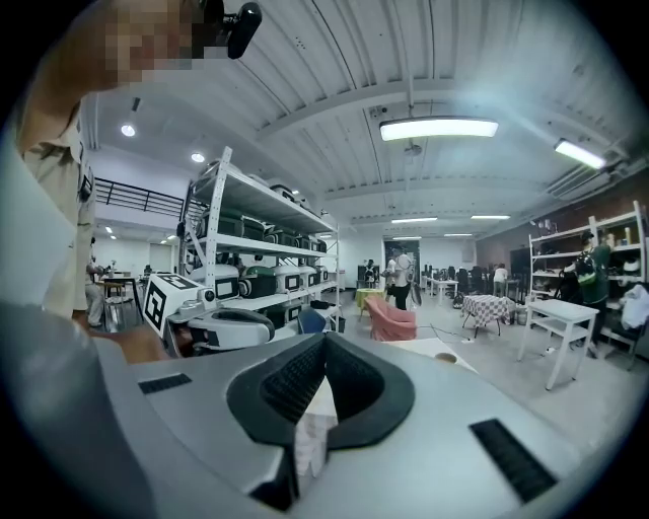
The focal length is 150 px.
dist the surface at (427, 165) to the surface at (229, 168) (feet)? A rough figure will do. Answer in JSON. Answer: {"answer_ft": 9}
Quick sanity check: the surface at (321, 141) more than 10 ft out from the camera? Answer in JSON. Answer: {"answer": false}
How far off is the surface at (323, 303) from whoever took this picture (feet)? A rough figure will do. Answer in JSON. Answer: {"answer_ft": 8}
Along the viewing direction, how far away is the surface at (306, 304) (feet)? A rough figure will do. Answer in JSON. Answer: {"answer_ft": 8}
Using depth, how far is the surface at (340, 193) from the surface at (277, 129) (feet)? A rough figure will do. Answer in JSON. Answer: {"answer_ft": 6}
